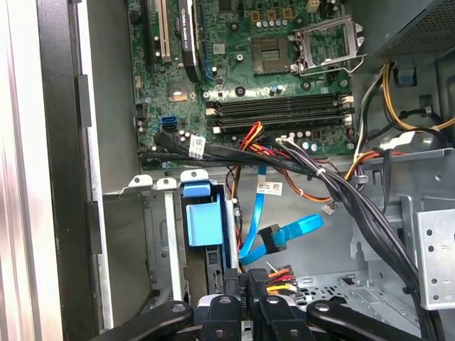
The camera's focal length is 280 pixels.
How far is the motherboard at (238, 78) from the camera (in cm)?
31.5
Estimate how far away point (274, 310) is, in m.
0.104
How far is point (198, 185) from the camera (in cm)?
17.7
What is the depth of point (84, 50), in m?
0.169
